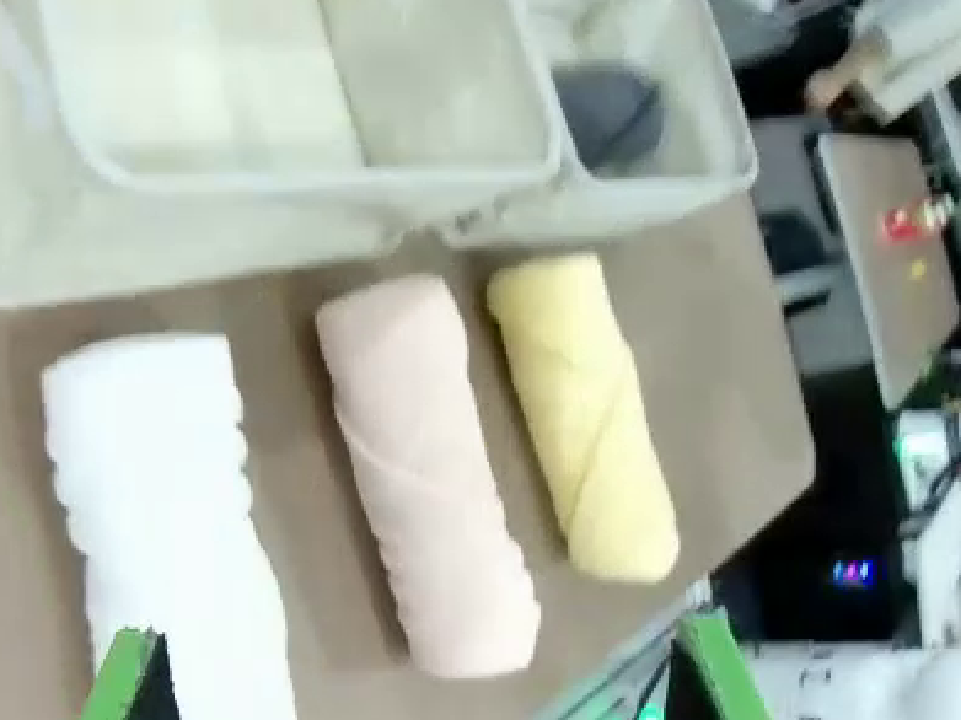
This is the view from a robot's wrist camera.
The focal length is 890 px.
Please check if the roll near x=571, y=360's width goes beyond 140 mm. Nope.
What's the depth to the roll near x=571, y=360? Around 553 mm.
How long is the roll near x=571, y=360, measured along its longest visible side? Around 219 mm.
